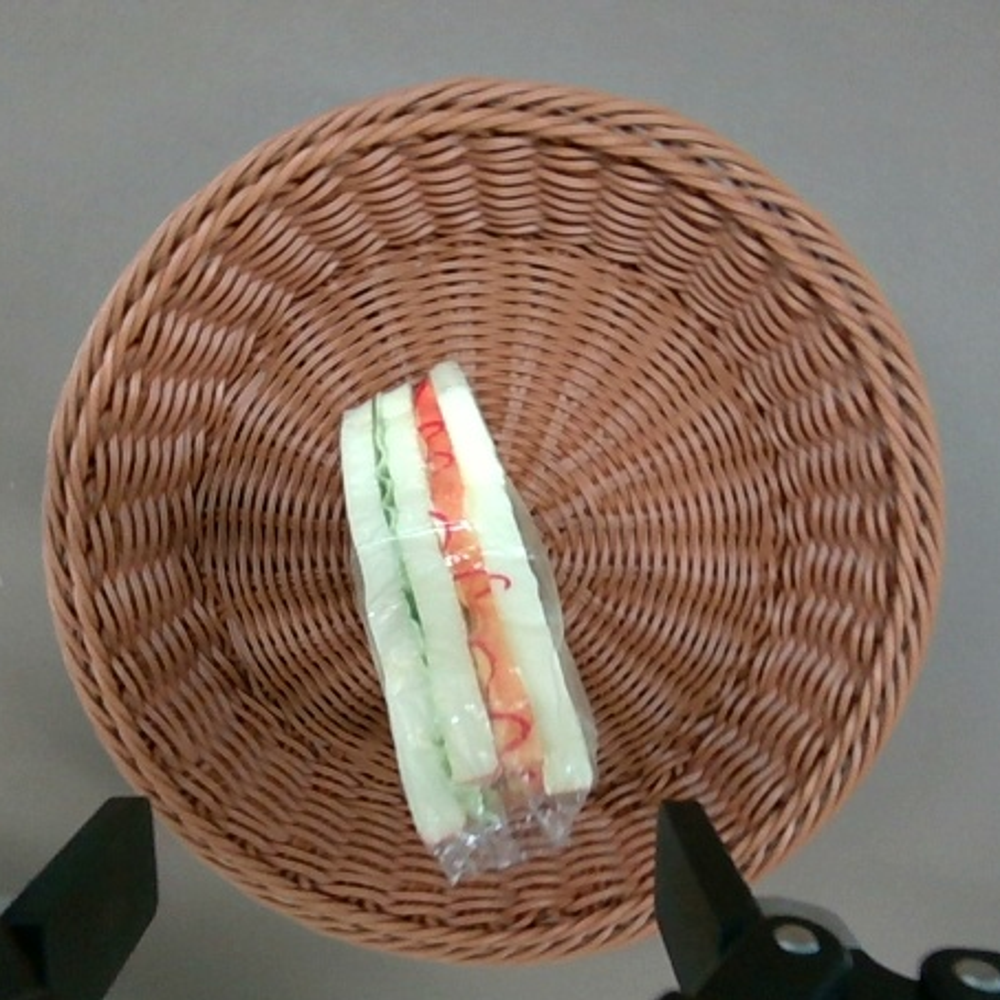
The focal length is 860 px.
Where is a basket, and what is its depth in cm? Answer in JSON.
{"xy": [697, 379], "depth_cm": 30.4}
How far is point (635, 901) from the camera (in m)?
0.30
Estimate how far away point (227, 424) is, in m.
0.31
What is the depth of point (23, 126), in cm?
30.2
